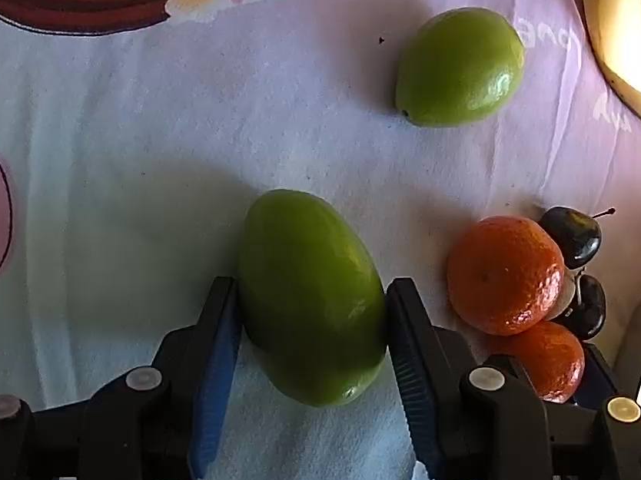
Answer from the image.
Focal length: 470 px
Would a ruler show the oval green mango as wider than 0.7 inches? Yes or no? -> yes
